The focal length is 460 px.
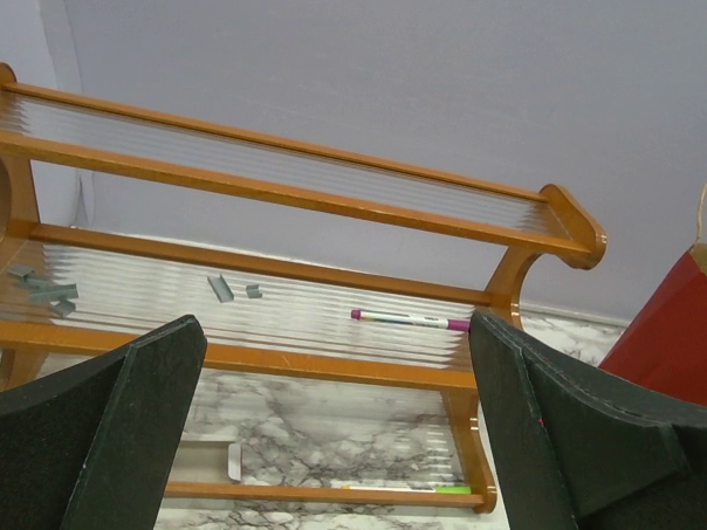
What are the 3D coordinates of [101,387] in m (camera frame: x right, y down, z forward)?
(-0.050, 0.024, 0.090)

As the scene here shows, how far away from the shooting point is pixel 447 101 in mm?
610

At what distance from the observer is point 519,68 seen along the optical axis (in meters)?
0.587

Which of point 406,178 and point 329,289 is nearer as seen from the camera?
point 406,178

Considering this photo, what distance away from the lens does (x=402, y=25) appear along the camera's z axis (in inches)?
21.68

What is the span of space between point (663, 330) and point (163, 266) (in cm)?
52.9

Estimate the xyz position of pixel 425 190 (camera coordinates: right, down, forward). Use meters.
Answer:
(0.062, -0.065, 0.397)

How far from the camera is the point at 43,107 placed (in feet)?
1.123

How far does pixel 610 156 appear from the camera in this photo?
0.670 meters

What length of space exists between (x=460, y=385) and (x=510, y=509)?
300 millimetres

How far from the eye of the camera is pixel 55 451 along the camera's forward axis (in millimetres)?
76

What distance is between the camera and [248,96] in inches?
23.40

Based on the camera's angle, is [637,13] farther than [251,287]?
Yes

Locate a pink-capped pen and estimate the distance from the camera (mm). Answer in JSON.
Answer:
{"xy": [411, 319], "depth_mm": 451}

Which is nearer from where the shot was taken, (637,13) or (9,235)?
(9,235)

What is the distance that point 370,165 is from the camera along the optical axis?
40.4cm

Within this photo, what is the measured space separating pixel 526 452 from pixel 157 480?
0.296 feet

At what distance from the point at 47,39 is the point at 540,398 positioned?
64.8 cm
